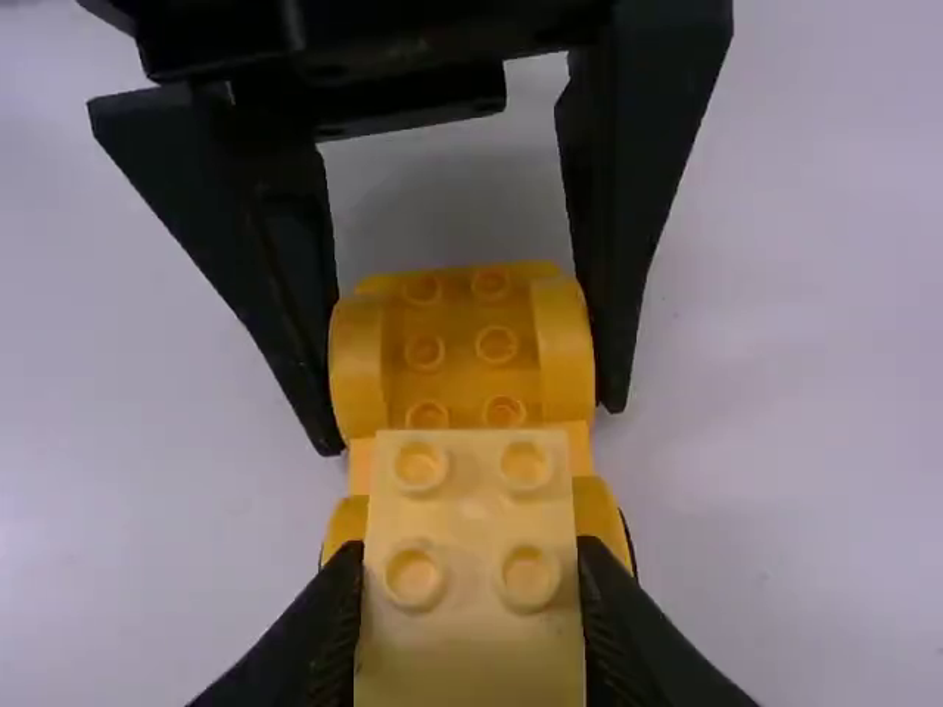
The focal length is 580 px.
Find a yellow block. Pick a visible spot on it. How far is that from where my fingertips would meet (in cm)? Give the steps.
Where the fingertips would meet: at (477, 572), depth ≈ 9.5 cm
Yellow block: at (469, 625), depth ≈ 8.0 cm
Ahead = object depth − fingertip depth = 8.0 − 9.5 = -1.5 cm
Right of the fingertips ≈ -0.1 cm
Down from the fingertips ≈ 0.2 cm
Distance = √(ahead² + right² + down²) = √((-1.5)² + (-0.1)² + 0.2²) = 1.5 cm
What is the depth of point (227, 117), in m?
0.098
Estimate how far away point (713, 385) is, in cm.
14.4
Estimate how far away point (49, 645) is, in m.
0.129
